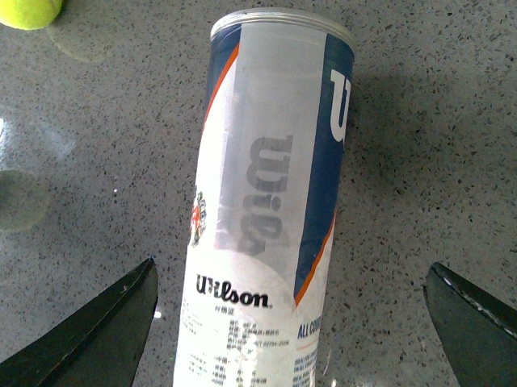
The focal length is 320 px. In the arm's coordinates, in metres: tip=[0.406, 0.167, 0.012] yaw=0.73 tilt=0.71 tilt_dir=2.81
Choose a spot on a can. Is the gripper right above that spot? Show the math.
Can: pixel (271, 145)
Going straight down, the gripper lands at: (304, 260)
Offset right in the image ~ -0.010 m
Offset up in the image ~ 0.044 m
Image right, in the arm's axes = (cos(yaw), sin(yaw)) = (cos(0.73), sin(0.73)) = (0.745, 0.667)
Image up, in the arm's axes = (-sin(yaw), cos(yaw)) = (-0.667, 0.745)
Move = offset right * image right + offset up * image up = -0.010 * (0.745, 0.667) + 0.044 * (-0.667, 0.745) = (-0.037, 0.026) m
Target = tip + move = (0.406, 0.167) + (-0.037, 0.026) = (0.369, 0.193) m
Distance to move = sqrt((-0.037)**2 + 0.026**2) = 0.045 m
Lined up (within 0.02 m)? 0.045 >= 0.02, so no
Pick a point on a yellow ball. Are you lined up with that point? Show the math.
Yellow ball: pixel (18, 14)
Going straight down, the gripper lands at: (304, 260)
Offset right in the image ~ -0.238 m
Offset up in the image ~ 0.177 m
Image right, in the arm's axes = (cos(yaw), sin(yaw)) = (cos(0.73), sin(0.73)) = (0.745, 0.667)
Image up, in the arm's axes = (-sin(yaw), cos(yaw)) = (-0.667, 0.745)
Move = offset right * image right + offset up * image up = -0.238 * (0.745, 0.667) + 0.177 * (-0.667, 0.745) = (-0.295, -0.027) m
Target = tip + move = (0.406, 0.167) + (-0.295, -0.027) = (0.111, 0.140) m
Distance to move = sqrt((-0.295)**2 + (-0.027)**2) = 0.296 m
Lined up (within 0.02 m)? 0.296 >= 0.02, so no
